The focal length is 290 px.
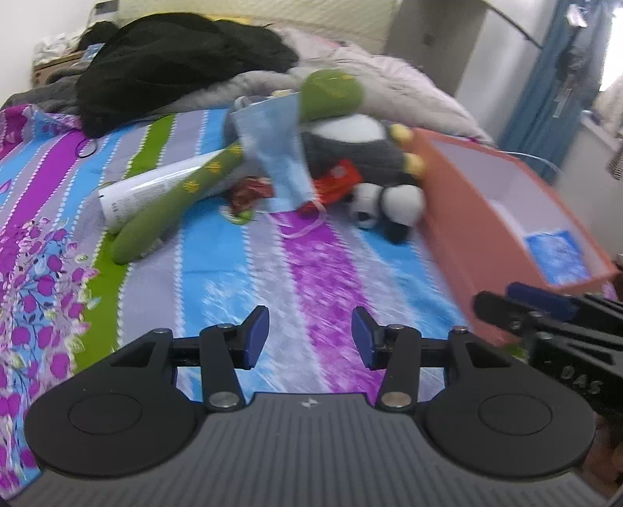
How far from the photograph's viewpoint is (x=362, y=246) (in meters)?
0.377

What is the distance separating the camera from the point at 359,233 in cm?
40.2

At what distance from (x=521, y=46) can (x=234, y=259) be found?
2.489 metres

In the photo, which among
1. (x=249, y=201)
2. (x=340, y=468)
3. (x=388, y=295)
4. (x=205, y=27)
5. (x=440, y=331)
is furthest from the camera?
(x=205, y=27)

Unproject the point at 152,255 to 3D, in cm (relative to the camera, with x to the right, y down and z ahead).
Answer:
(-17.8, 1.2, 29.3)

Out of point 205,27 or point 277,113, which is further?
point 205,27

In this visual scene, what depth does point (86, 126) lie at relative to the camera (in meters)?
0.414

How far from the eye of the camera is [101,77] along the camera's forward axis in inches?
15.78

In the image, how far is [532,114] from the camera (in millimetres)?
1707

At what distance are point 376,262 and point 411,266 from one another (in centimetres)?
5.4

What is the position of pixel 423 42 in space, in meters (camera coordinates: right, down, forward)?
(0.855, -1.542, 1.713)

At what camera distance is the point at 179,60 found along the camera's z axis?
0.438m

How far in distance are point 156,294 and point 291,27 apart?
6.122 feet

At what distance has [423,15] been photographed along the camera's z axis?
1536mm

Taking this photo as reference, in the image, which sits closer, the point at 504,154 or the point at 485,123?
the point at 504,154

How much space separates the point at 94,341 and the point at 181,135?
0.395 m

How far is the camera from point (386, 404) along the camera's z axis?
5.8 centimetres

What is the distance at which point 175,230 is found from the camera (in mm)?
323

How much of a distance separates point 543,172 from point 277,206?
2388 millimetres

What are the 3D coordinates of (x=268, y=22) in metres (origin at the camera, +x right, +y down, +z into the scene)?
(-0.266, -1.377, 1.408)

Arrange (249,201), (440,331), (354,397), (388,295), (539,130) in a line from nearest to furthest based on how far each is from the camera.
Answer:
(354,397)
(440,331)
(388,295)
(249,201)
(539,130)

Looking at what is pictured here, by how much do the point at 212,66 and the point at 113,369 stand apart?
1.984 ft

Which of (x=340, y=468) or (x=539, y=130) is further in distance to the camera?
(x=539, y=130)
